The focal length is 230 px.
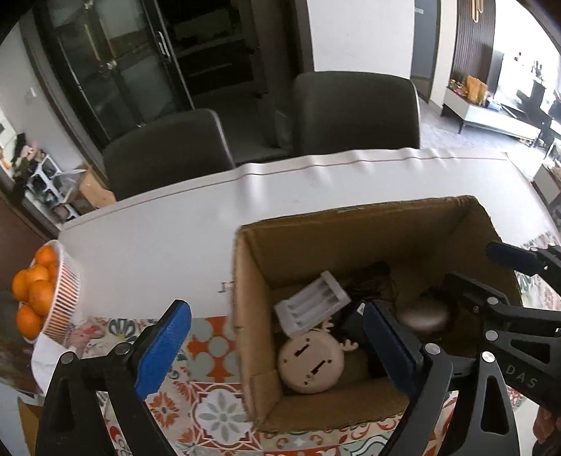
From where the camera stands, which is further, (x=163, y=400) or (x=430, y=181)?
(x=430, y=181)

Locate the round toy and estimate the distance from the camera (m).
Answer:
(310, 365), 0.197 m

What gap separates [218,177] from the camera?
1.481 ft

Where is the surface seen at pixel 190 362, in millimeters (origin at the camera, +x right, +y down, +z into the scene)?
(-123, 182, 252)

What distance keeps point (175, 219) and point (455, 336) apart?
494 mm

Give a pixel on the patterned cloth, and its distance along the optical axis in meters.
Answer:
(213, 405), 0.215 meters

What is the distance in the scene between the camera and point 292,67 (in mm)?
1131

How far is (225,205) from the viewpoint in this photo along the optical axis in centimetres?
40.3

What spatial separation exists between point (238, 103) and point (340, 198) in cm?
242.2

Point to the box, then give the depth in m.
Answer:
[353, 218], 0.176 m

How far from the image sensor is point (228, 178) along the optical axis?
445 mm

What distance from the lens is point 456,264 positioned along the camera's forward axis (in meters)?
0.205

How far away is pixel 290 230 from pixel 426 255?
0.668ft

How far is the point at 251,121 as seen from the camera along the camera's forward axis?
197.5 cm

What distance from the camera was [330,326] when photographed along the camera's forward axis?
0.226 m

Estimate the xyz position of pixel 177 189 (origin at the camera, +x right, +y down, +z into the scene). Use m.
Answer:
(-0.222, -0.086, 0.452)

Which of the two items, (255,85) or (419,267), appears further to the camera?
(255,85)

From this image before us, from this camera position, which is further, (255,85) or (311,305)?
(255,85)

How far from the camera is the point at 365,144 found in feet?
1.925

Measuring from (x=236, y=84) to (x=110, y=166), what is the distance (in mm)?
2789
